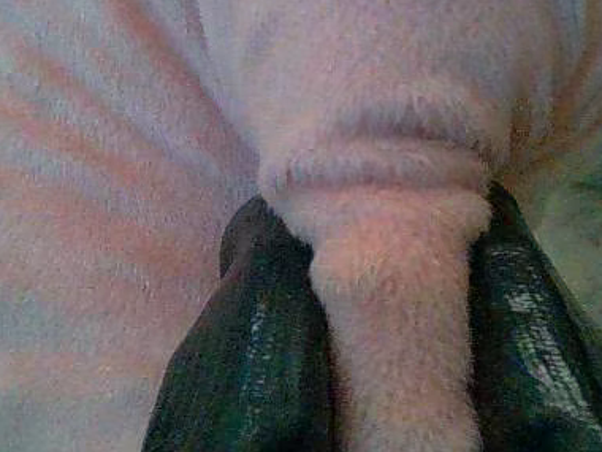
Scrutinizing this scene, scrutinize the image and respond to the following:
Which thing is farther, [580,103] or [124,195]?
[124,195]

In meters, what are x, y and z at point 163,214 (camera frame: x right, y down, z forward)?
(-0.023, -0.002, 0.111)

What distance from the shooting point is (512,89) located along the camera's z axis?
0.069 metres

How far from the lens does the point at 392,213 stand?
0.064m

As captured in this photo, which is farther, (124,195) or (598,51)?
(124,195)

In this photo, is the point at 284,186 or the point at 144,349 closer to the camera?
the point at 284,186

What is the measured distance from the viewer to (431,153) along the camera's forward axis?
0.066 meters

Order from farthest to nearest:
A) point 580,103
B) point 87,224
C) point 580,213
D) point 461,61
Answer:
point 580,213
point 87,224
point 580,103
point 461,61

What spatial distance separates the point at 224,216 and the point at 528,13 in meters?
0.059

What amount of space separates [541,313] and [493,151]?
18 mm

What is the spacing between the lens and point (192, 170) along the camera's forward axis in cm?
11.0

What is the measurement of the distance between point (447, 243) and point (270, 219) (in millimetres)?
21

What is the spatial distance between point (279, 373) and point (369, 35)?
0.119 ft

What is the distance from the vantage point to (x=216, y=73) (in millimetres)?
99

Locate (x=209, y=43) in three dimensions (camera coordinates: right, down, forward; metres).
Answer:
(-0.014, -0.028, 0.096)

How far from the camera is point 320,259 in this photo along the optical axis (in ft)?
0.215

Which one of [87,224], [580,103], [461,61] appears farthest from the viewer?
[87,224]

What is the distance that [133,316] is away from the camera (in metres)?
0.107

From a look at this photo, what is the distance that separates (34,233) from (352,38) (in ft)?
0.233

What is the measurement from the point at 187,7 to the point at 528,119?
2.28 inches

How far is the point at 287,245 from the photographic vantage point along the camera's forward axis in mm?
71

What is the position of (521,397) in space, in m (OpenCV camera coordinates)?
(0.020, 0.015, 0.058)

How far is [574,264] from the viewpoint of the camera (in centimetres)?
40.3
